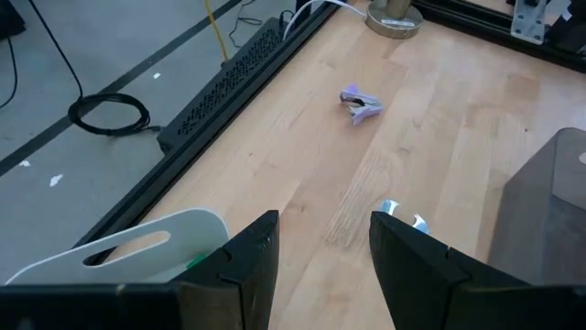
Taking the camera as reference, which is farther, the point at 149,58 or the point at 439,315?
the point at 149,58

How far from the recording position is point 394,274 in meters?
0.085

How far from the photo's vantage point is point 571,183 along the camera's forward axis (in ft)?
0.991

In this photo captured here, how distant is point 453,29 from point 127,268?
59.5cm

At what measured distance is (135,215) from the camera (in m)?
0.279

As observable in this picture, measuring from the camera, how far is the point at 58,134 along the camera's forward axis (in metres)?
1.341

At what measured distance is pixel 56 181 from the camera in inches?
47.45

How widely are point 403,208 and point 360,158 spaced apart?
0.244ft

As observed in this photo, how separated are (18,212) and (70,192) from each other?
0.589ft

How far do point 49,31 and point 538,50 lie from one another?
7.536 ft

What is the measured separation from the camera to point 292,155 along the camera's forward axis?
1.119 ft

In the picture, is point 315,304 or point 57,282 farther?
point 315,304

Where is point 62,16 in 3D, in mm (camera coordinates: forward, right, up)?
(1864, -1477, 964)

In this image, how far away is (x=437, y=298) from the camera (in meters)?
0.064

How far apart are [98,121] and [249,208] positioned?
138.9 cm

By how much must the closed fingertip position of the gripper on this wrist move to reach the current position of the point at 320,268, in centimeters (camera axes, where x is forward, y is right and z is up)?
(16.4, 1.3, -7.3)

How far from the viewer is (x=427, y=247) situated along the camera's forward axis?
2.93 inches

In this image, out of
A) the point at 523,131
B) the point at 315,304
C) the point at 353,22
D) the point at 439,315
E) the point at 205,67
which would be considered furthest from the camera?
the point at 205,67

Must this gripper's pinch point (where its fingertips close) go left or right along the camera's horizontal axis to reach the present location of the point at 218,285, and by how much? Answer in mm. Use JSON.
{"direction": "left", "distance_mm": 25}

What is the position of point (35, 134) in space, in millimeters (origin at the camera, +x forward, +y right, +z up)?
(1333, -1182, 153)

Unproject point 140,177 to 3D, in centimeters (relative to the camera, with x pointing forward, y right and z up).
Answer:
(124.2, -65.2, -3.9)

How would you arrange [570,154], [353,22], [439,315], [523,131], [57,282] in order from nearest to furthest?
1. [439,315]
2. [57,282]
3. [570,154]
4. [523,131]
5. [353,22]

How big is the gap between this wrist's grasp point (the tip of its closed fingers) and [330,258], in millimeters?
184

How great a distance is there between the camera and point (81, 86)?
1.534 metres

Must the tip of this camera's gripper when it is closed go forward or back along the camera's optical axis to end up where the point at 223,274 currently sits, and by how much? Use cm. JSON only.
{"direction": "back", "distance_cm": 4.8}

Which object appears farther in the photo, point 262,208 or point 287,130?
point 287,130

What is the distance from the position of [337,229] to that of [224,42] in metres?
1.830
